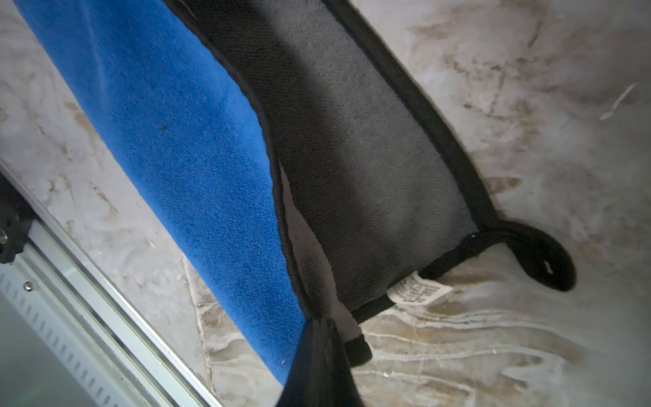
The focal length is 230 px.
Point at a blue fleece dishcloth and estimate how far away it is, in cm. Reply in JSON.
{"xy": [165, 106], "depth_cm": 13.0}
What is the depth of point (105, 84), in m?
0.133
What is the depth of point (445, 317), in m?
0.134
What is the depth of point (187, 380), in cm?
19.9
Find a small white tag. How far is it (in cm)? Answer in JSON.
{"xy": [414, 290], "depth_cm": 13.3}
